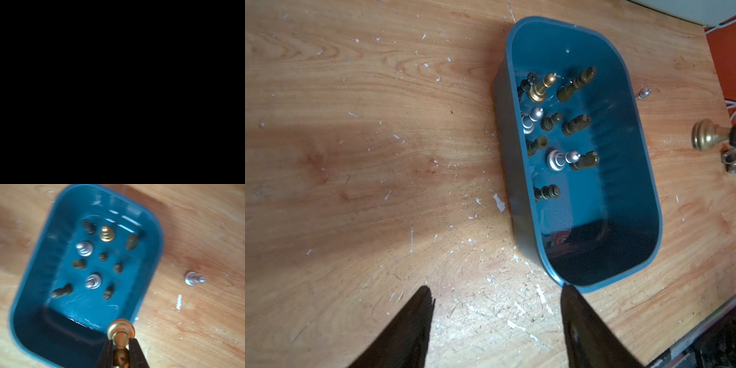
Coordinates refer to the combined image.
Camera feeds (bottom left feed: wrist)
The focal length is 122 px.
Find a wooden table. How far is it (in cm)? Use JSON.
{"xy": [233, 320], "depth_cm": 24.3}
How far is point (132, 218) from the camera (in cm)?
19.8
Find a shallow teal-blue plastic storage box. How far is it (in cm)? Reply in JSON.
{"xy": [30, 287], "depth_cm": 18.6}
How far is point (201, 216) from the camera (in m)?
0.237
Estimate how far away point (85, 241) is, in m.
0.232
